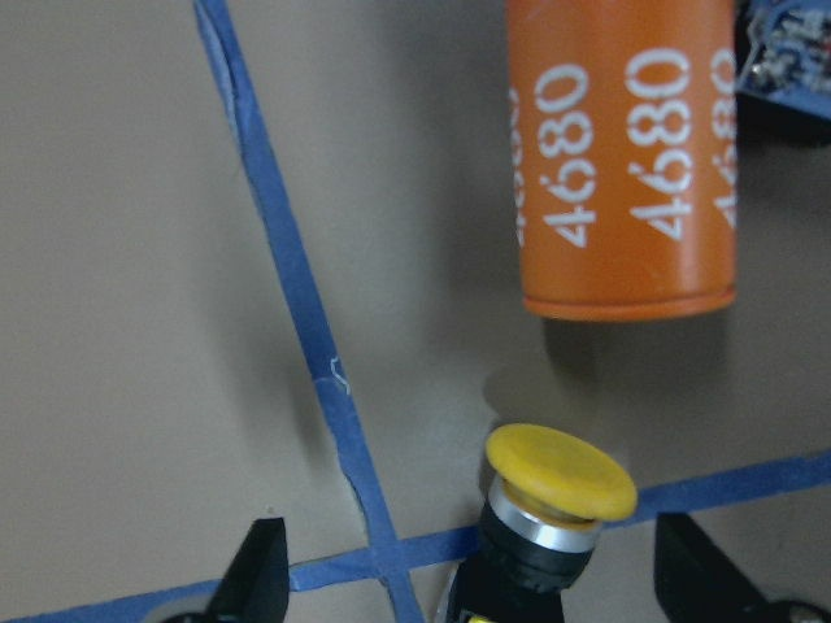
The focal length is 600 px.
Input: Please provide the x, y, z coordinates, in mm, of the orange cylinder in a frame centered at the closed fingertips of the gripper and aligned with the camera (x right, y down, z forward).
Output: 24, -97, -51
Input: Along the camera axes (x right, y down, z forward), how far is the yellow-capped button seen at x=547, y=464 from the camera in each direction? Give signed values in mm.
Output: 31, 36, 145
